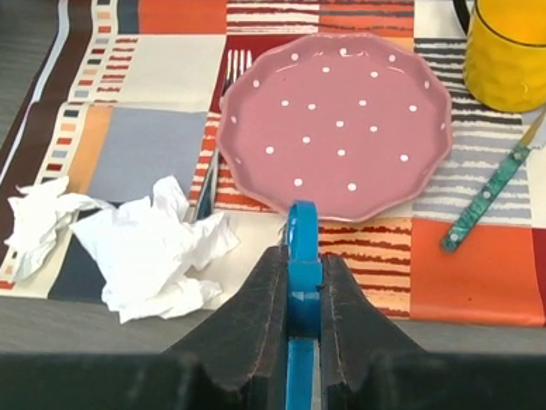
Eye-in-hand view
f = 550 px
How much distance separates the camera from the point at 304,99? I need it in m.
0.485 m
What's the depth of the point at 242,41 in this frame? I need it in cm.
53.5 cm
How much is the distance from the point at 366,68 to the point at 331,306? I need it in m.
0.420 m
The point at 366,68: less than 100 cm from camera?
yes
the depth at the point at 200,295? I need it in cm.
40.9 cm
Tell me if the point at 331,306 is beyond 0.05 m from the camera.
yes
